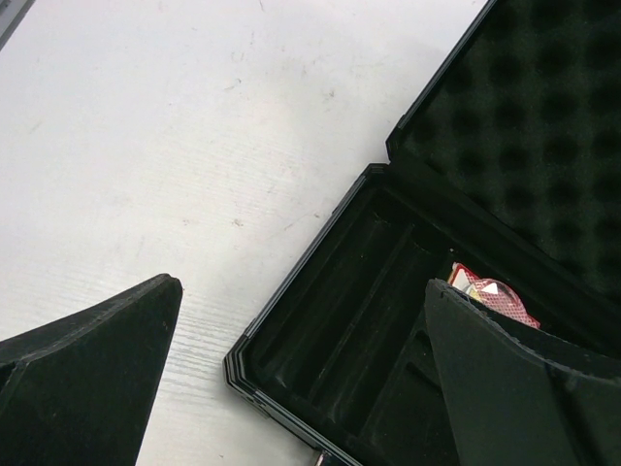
<question>Would moving the gripper 8 centimetres in its pointing direction leave it still before the case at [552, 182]?</question>
<answer>yes</answer>
<question>how far left-right is the case relative to the hand</question>
<answer>I'd say 20 centimetres right.</answer>
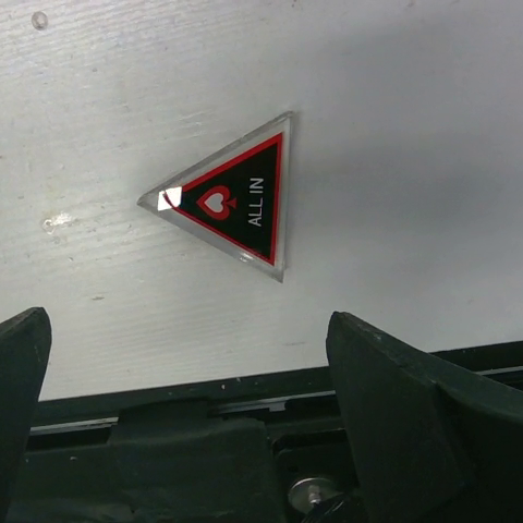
<question>Would moving the gripper 16 centimetres in its pointing direction leave it still before the triangle?</question>
<answer>no</answer>
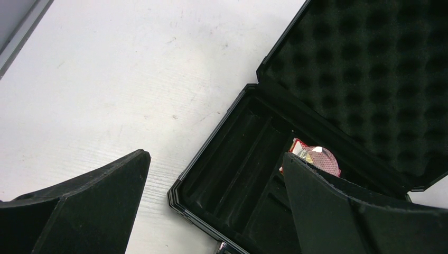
<question>Would moving the gripper 30 centimetres in its pointing direction leave it still before the case at [349, 92]?</question>
<answer>no</answer>
